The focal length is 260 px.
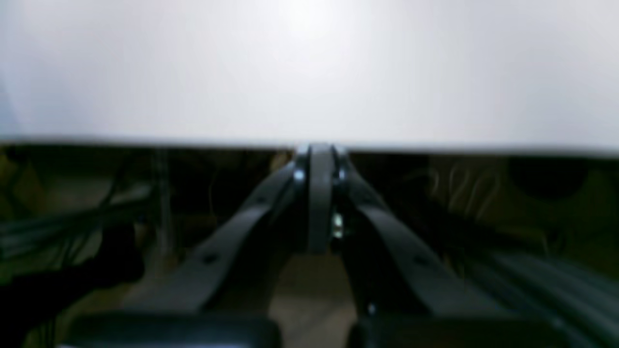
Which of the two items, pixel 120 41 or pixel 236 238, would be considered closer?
pixel 236 238

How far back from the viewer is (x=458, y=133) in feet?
0.476

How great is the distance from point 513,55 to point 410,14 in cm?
6.0

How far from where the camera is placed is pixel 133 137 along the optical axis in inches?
6.72

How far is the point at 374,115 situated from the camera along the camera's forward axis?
150 millimetres

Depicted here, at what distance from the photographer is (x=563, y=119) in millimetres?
138

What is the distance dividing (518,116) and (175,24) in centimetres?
20.5

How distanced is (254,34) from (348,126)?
0.077 meters

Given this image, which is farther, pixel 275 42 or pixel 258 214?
pixel 275 42

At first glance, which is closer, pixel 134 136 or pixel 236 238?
pixel 236 238

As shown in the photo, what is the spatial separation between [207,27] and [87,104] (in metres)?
0.097

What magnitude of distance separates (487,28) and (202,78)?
0.539 feet

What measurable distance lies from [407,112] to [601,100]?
0.326ft

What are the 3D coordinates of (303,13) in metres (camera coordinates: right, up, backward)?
(-0.006, 0.094, -0.150)

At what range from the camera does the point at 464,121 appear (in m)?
0.145

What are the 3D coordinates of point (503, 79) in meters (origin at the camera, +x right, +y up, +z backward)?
(0.102, 0.053, -0.141)

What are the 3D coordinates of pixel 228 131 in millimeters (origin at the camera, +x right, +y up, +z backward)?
(-53, 28, -161)

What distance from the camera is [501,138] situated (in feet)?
0.467

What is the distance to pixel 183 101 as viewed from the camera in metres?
0.162

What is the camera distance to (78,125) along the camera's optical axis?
0.175 m

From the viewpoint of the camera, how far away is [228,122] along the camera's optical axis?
0.525 ft
